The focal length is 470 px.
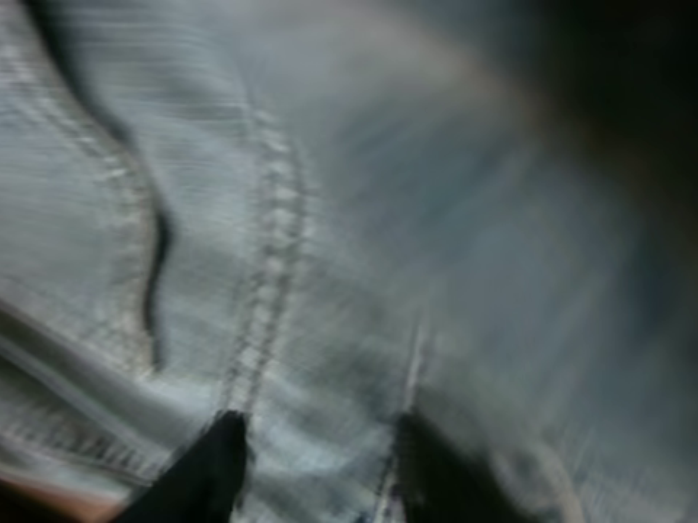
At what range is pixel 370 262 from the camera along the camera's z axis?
0.12 meters

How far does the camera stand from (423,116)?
10.1 cm

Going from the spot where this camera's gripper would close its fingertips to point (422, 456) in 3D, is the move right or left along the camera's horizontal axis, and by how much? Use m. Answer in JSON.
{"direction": "right", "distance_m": 0.017}

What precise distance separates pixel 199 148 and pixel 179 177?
13 mm

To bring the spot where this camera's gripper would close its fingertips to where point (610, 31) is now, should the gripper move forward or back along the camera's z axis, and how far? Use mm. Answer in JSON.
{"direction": "back", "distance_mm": 17}

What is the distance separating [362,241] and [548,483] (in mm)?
67

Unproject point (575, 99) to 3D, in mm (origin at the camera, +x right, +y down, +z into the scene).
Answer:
(41, -29, 87)

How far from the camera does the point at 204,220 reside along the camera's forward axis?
136 millimetres

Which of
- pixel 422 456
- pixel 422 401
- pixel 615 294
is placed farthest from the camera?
pixel 422 401

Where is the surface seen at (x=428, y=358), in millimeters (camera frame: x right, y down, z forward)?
(19, 23, 115)

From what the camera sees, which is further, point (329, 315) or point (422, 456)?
point (329, 315)

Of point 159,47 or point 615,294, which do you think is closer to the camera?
point 615,294

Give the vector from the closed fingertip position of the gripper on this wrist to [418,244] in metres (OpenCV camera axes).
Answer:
(0.022, -0.038, 0.018)

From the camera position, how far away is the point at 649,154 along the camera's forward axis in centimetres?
8.6

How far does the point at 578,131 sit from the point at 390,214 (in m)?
0.04

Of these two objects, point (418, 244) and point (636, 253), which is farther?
point (418, 244)

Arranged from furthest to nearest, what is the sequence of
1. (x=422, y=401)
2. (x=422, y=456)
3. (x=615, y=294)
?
1. (x=422, y=401)
2. (x=615, y=294)
3. (x=422, y=456)

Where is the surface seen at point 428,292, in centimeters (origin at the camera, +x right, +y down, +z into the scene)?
(1.9, 0.7, 11.3)

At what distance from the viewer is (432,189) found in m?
0.11

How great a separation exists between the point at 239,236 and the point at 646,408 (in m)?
0.10

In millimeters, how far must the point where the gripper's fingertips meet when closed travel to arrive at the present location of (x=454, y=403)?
35

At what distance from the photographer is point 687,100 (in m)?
0.08

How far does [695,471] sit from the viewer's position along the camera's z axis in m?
0.09

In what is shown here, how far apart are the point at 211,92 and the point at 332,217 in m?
0.05

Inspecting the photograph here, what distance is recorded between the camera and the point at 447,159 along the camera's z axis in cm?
10.2

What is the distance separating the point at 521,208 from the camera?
0.10 metres

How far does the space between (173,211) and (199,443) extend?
8.6 centimetres
